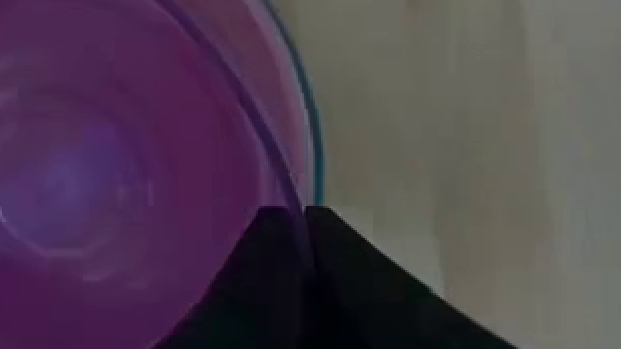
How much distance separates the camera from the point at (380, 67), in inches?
9.8 in
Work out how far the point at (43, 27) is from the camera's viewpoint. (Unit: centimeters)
13.5 cm
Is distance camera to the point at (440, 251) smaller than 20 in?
yes
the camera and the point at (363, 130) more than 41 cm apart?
no
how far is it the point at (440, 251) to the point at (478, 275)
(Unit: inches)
0.7 in
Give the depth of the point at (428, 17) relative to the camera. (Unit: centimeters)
24.7 cm
